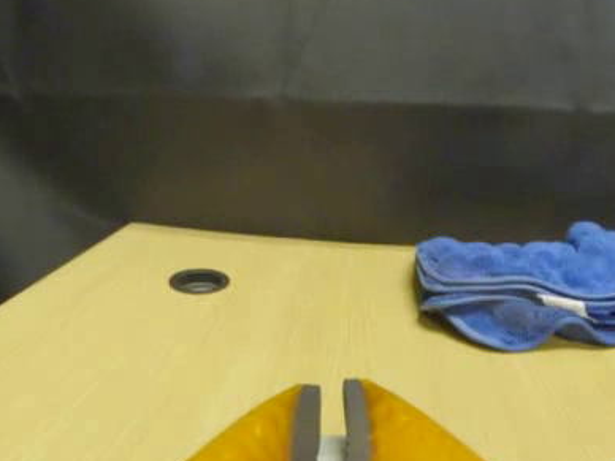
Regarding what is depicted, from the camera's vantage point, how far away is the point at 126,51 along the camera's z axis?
502mm

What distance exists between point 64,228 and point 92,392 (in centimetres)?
39.3

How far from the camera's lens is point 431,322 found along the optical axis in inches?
16.24

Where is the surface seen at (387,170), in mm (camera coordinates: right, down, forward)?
(87, -73, 542)

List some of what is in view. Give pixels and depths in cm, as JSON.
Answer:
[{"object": "table", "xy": [73, 376], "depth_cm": 29.7}]

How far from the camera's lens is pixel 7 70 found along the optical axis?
1.655 ft

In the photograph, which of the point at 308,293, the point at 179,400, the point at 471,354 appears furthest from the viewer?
the point at 308,293

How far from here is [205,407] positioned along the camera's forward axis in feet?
0.94

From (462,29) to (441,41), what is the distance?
0.091 feet

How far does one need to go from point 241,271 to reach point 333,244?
128mm

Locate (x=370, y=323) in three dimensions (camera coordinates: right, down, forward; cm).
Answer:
(5.0, 8.8, 40.9)

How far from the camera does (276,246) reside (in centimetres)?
57.4

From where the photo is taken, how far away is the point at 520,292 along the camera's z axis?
0.38m

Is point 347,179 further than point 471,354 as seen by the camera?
Yes

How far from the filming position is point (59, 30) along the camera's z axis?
488mm

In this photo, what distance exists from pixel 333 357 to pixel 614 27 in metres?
0.48

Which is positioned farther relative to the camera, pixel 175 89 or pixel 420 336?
pixel 175 89

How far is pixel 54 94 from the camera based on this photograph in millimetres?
525
